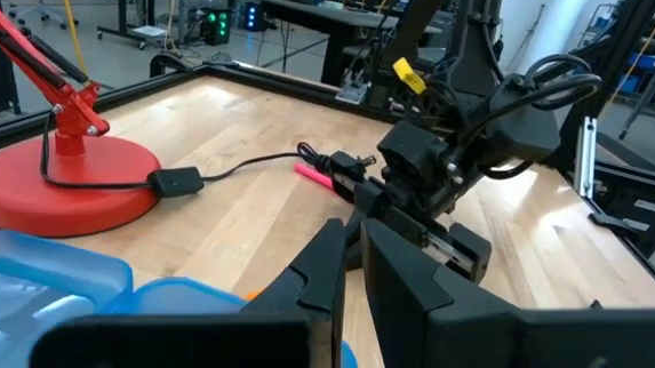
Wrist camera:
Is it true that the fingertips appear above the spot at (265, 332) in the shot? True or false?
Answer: true
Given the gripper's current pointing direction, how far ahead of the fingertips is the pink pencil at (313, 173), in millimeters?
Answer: roughly 349 mm
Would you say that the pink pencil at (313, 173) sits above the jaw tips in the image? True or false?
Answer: true
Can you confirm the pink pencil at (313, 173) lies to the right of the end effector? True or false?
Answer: false
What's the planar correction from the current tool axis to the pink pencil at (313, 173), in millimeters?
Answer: left by 13 mm, down by 116 mm
